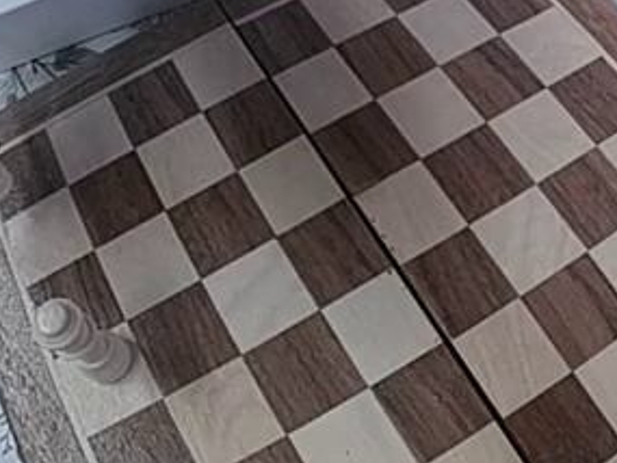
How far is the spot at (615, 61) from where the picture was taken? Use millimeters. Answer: 271 mm, roughly.
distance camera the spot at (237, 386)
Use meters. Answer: It's about 0.235 m away.
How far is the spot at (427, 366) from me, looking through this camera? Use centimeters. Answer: The camera is 23.1 cm from the spot at (427, 366).
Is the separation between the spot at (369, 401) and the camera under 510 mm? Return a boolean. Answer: true
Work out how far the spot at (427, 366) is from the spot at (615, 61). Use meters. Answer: roughly 0.144 m
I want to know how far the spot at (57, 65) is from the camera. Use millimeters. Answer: Roughly 329 mm.
